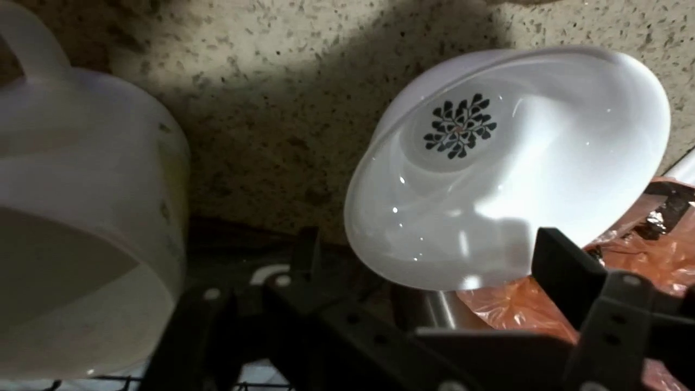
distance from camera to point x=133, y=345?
Close to 169 mm.
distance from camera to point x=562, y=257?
Close to 138 mm.
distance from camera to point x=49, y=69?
Close to 147 mm.
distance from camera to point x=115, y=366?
Close to 167 mm.
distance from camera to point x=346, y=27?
Close to 185 mm.
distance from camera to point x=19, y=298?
Close to 176 mm.
